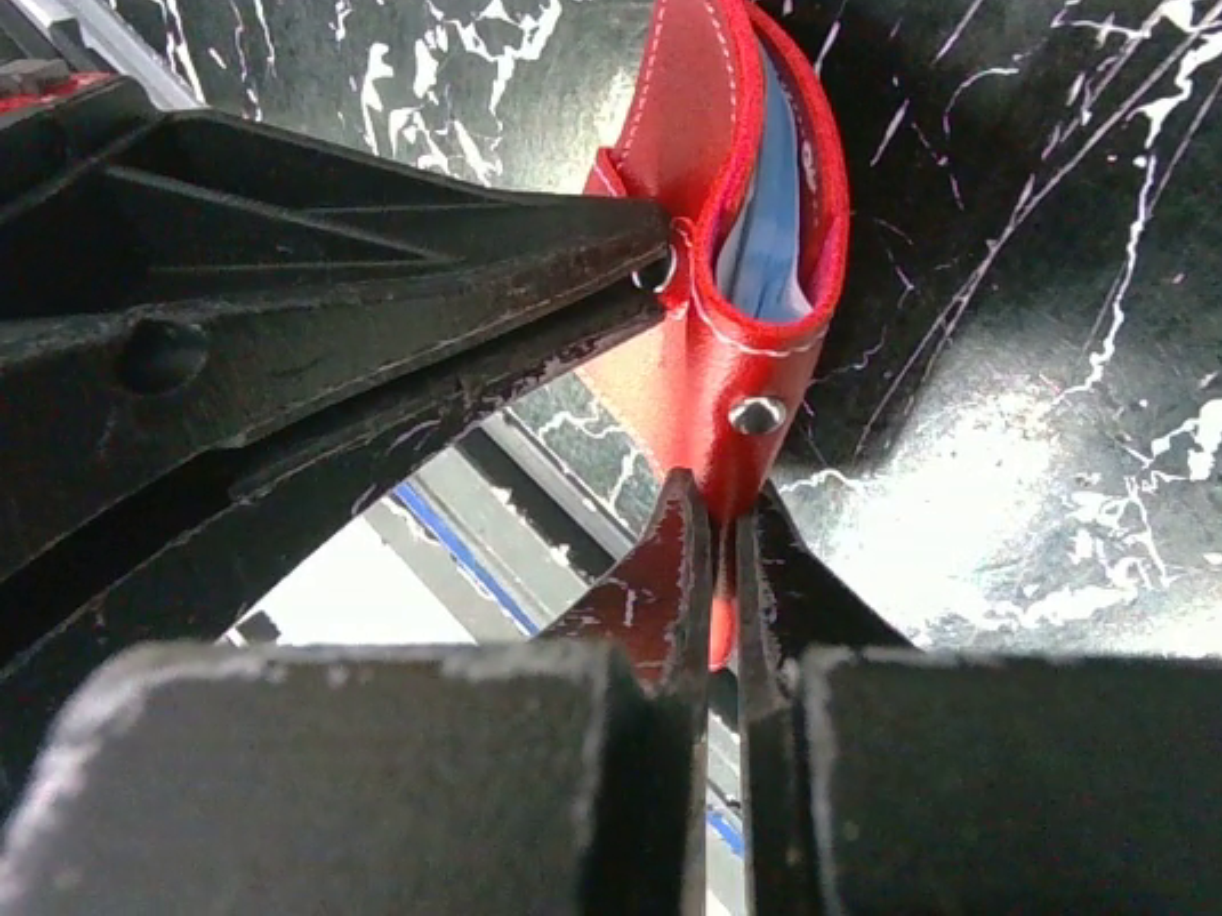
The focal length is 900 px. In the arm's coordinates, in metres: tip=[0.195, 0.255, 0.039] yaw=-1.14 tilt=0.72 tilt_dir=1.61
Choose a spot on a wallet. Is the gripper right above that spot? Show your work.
Wallet: at (722, 412)
Spot straight below the gripper: (835, 405)
Gap right in the image: about 0.018 m, after correcting for the viewing angle (in raw pixels, the point is left of the landing spot)
Gap up in the image: about 0.039 m
Image right, in the arm's axes = (cos(yaw), sin(yaw)) = (cos(-1.14), sin(-1.14)) = (0.418, -0.909)
Image up, in the arm's axes = (-sin(yaw), cos(yaw)) = (0.909, 0.418)
Move = gap right * image right + gap up * image up = 0.018 * (0.418, -0.909) + 0.039 * (0.909, 0.418) = (0.043, 0.000) m
Goal = tip + move = (0.195, 0.255) + (0.043, 0.000) = (0.238, 0.255) m
Length of the move = sqrt(0.043^2 + 0.000^2) = 0.043 m
Lined up (within 0.02 m)? 0.043 >= 0.02, so no
